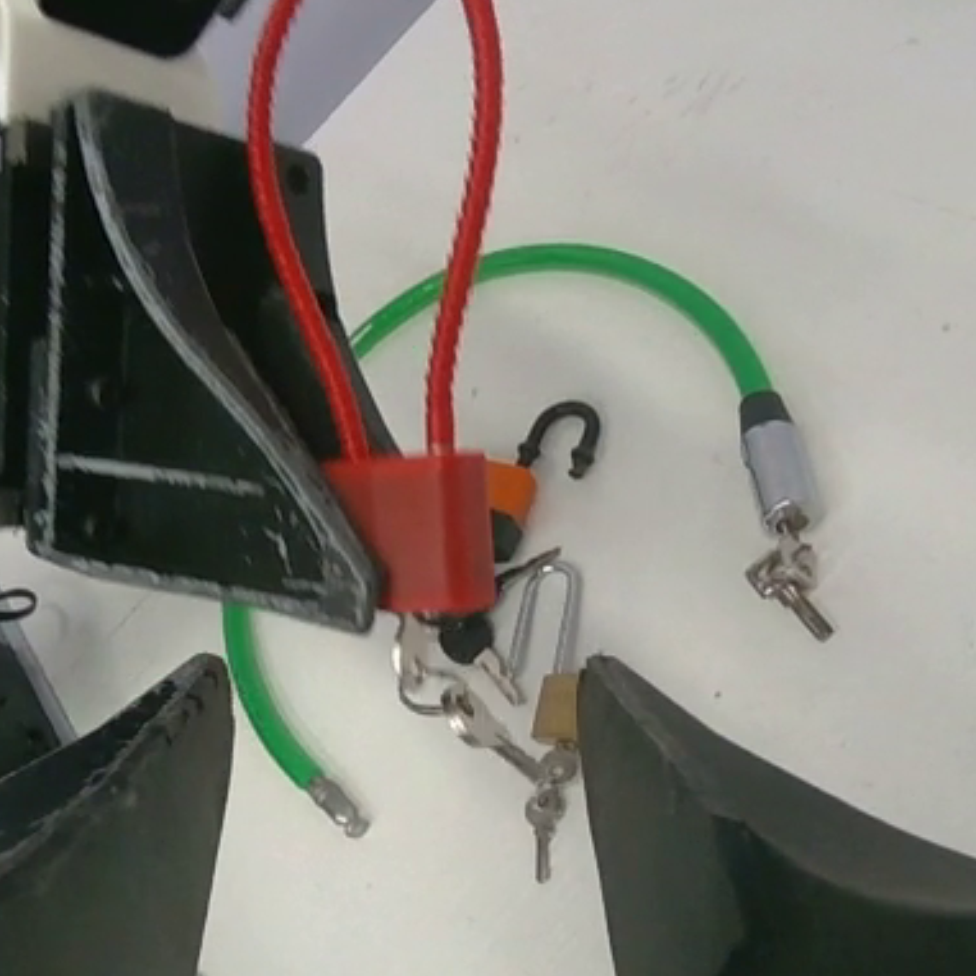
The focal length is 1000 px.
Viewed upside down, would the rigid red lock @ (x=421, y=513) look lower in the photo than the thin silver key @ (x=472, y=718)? yes
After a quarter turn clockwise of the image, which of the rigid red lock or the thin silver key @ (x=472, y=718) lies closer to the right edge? the rigid red lock
